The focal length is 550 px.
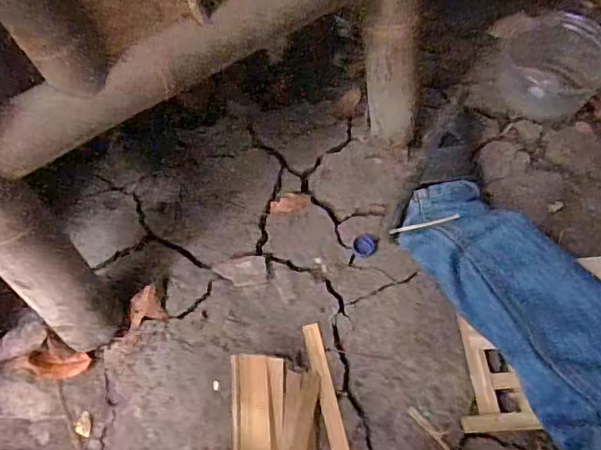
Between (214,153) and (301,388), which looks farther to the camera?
(214,153)

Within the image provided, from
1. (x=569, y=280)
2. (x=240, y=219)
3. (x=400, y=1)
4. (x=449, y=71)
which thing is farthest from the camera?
(x=449, y=71)

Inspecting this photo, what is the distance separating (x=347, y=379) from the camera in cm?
72.4

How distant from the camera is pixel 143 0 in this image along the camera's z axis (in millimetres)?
543

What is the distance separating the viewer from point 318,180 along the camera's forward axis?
87.4cm

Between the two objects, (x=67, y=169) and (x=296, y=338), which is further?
(x=67, y=169)

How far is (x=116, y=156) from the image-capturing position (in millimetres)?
950

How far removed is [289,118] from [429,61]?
0.28m

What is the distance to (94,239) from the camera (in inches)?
34.08

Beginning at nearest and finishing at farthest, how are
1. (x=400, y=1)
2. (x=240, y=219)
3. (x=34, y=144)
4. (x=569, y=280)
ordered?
1. (x=34, y=144)
2. (x=569, y=280)
3. (x=400, y=1)
4. (x=240, y=219)

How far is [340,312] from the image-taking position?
0.77 m

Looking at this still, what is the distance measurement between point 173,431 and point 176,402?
3.6 centimetres

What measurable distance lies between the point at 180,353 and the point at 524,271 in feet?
1.53

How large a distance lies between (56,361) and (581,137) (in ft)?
2.92

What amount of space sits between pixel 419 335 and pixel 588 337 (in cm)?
23.2

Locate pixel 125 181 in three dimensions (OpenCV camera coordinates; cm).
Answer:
(-29.5, -7.3, 92.1)

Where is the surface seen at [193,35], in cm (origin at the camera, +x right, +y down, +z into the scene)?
(-11.5, -20.3, 58.4)

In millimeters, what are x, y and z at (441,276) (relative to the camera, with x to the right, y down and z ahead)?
(194, 71, 752)

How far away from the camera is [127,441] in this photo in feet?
2.31

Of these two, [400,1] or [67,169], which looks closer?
[400,1]

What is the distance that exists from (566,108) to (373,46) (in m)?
0.38

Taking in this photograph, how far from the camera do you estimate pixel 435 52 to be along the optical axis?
0.99 metres

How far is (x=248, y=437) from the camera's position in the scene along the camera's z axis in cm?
63.1
